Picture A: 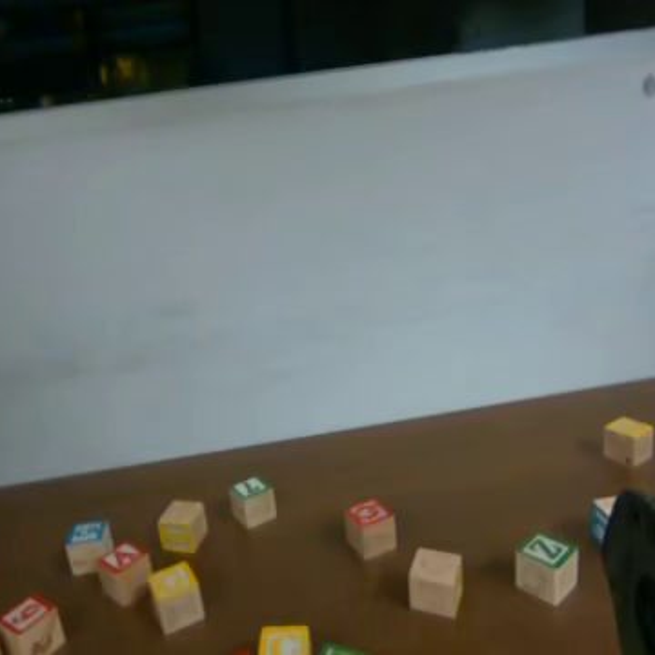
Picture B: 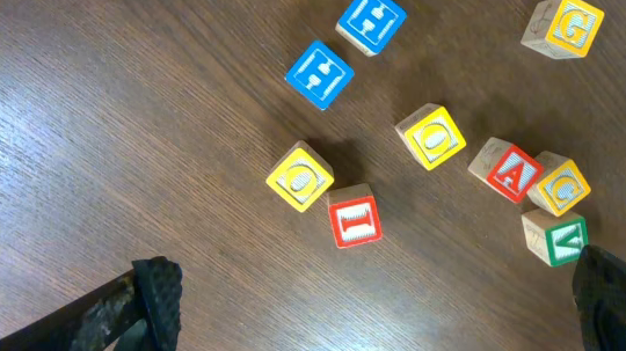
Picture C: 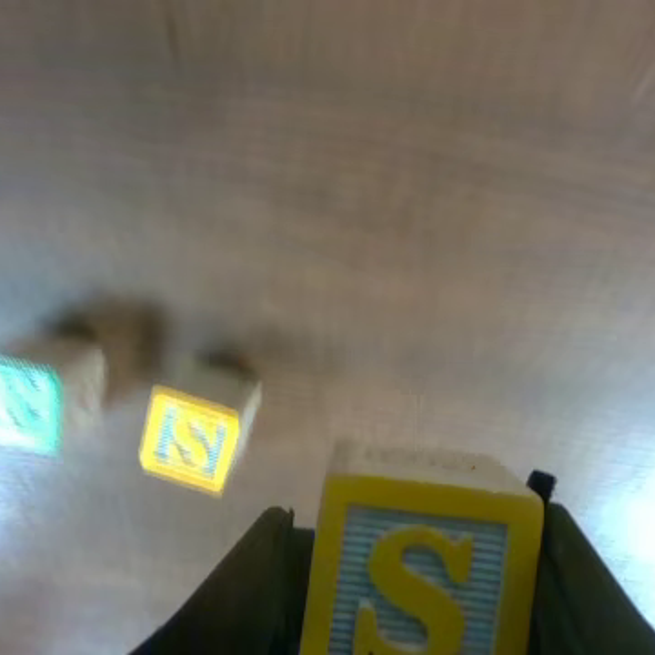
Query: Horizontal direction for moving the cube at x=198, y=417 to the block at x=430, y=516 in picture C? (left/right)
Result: right
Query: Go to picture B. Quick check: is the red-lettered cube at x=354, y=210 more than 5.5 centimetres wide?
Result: No.
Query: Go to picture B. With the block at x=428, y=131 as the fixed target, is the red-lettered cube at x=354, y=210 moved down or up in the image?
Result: up
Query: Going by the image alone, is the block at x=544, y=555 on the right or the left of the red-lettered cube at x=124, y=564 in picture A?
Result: right
